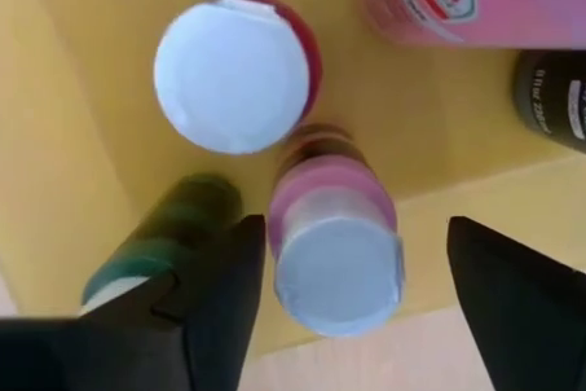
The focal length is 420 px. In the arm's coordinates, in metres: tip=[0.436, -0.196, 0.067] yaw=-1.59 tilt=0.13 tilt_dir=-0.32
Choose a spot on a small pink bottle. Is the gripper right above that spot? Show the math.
Small pink bottle: at (336, 255)
Going straight down, the gripper lands at: (362, 233)
Gap right in the image ≈ -0.008 m
Gap up in the image ≈ 0.007 m (measured parallel to the ground, though from here the point appears below the landing spot)
Image right, in the arm's axes = (cos(yaw), sin(yaw)) = (cos(-1.59), sin(-1.59)) = (-0.019, -1.000)
Image up, in the arm's axes = (-sin(yaw), cos(yaw)) = (1.000, -0.019)
Move = gap right · image right + gap up · image up = -0.008 · (-0.019, -1.000) + 0.007 · (1.000, -0.019) = (0.007, 0.008) m
Goal = tip + move = (0.436, -0.196) + (0.007, 0.008) = (0.443, -0.188) m
Distance to move = √(0.007² + 0.008²) = 0.011 m
Lined up (within 0.02 m)? 0.011 < 0.02, so yes
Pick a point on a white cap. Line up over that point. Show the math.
White cap: at (233, 73)
Going straight down, the gripper lands at: (362, 233)
Gap right in the image ≈ -0.027 m
Gap up in the image ≈ 0.041 m
Image right, in the arm's axes = (cos(yaw), sin(yaw)) = (cos(-1.59), sin(-1.59)) = (-0.019, -1.000)
Image up, in the arm's axes = (-sin(yaw), cos(yaw)) = (1.000, -0.019)
Move = gap right · image right + gap up · image up = -0.027 · (-0.019, -1.000) + 0.041 · (1.000, -0.019) = (0.042, 0.026) m
Goal = tip + move = (0.436, -0.196) + (0.042, 0.026) = (0.478, -0.170) m
Distance to move = √(0.042² + 0.026²) = 0.049 m
Lined up before the move (within 0.02 m)? 0.049 ≥ 0.02, so no
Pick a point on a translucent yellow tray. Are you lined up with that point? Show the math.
Translucent yellow tray: at (66, 127)
Going straight down, the gripper lands at: (362, 233)
Gap right in the image ≈ -0.113 m
Gap up in the image ≈ 0.016 m
Image right, in the arm's axes = (cos(yaw), sin(yaw)) = (cos(-1.59), sin(-1.59)) = (-0.019, -1.000)
Image up, in the arm's axes = (-sin(yaw), cos(yaw)) = (1.000, -0.019)
Move = gap right · image right + gap up · image up = -0.113 · (-0.019, -1.000) + 0.016 · (1.000, -0.019) = (0.018, 0.113) m
Goal = tip + move = (0.436, -0.196) + (0.018, 0.113) = (0.454, -0.083) m
Distance to move = √(0.018² + 0.113²) = 0.114 m
Lined up (within 0.02 m)? 0.114 ≥ 0.02, so no
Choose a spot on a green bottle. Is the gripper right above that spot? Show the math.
Green bottle: at (162, 244)
Going straight down, the gripper lands at: (362, 233)
Gap right in the image ≈ -0.055 m
Gap up in the image ≈ -0.007 m
Image right, in the arm's axes = (cos(yaw), sin(yaw)) = (cos(-1.59), sin(-1.59)) = (-0.019, -1.000)
Image up, in the arm's axes = (-sin(yaw), cos(yaw)) = (1.000, -0.019)
Move = gap right · image right + gap up · image up = -0.055 · (-0.019, -1.000) + (-0.007) · (1.000, -0.019) = (-0.006, 0.055) m
Goal = tip + move = (0.436, -0.196) + (-0.006, 0.055) = (0.430, -0.141) m
Distance to move = √((-0.006)² + 0.055²) = 0.055 m
Lined up (within 0.02 m)? 0.055 ≥ 0.02, so no
